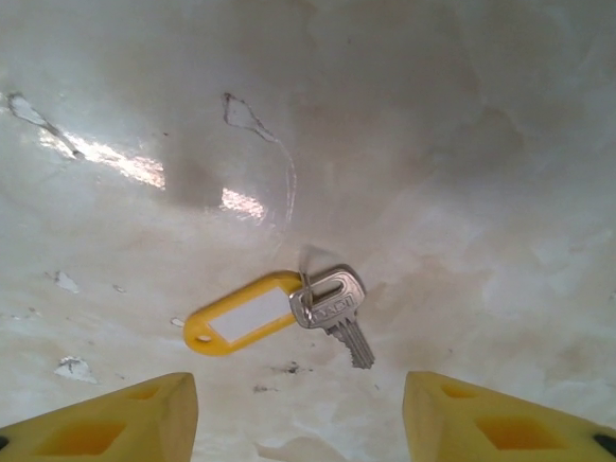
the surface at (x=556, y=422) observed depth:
2.7 in
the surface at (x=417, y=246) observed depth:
5.4 in
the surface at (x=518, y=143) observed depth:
4.7 in
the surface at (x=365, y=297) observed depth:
5.7 in
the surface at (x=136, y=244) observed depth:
4.9 in
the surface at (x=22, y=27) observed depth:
3.6 in
